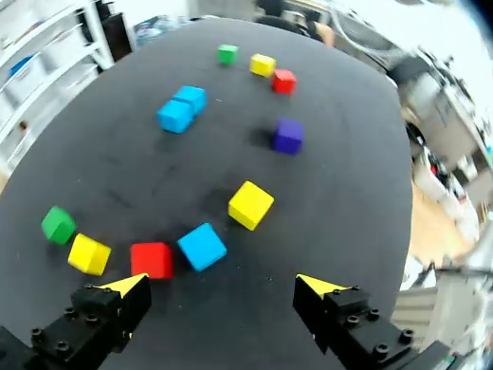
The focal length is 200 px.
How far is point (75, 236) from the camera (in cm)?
19.5
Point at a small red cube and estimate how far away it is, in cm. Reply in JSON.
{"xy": [152, 259], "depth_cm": 15.9}
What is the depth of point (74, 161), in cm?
23.7
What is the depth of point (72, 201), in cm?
21.2
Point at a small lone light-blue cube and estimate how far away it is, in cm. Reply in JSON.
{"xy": [201, 245], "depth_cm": 16.3}
